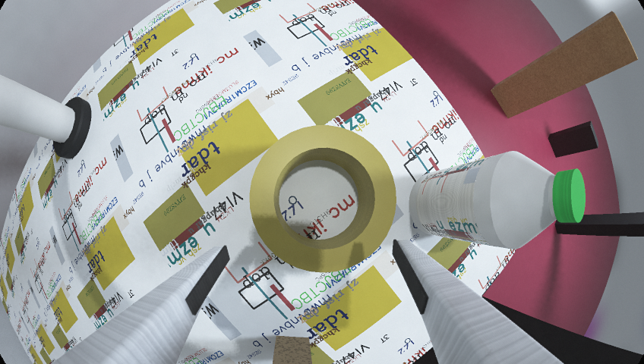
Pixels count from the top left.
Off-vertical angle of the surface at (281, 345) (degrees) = 0
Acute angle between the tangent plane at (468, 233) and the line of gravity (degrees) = 0
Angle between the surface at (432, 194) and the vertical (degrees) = 0
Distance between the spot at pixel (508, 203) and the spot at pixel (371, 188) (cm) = 10.2
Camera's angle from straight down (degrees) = 8
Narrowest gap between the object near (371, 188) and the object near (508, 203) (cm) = 3.7
